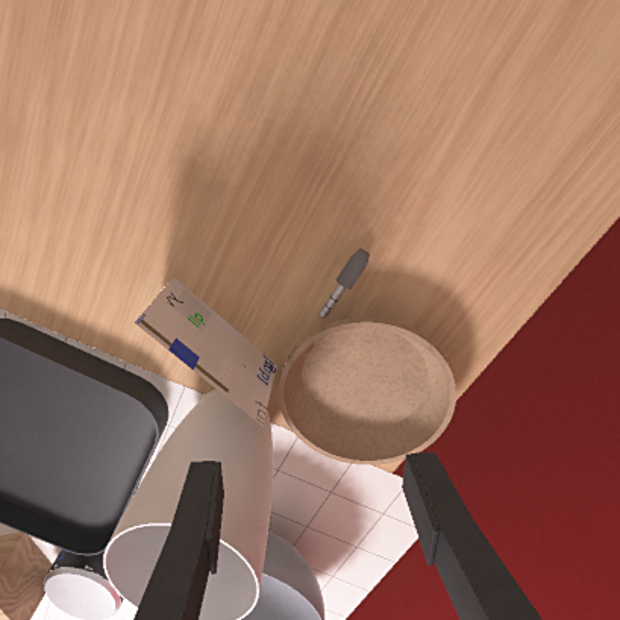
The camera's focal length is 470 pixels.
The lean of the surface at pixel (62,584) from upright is 90 deg.
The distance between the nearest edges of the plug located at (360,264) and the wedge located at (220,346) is 6 cm.
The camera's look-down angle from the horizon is 63 deg.
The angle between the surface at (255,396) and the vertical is 0 deg.
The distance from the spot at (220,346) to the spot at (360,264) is 11 cm.
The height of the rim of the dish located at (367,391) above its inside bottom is 2 cm.
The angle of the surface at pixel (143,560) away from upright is 1 deg.
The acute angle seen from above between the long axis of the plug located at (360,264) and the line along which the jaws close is 60 deg.
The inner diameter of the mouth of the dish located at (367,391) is 12 cm.
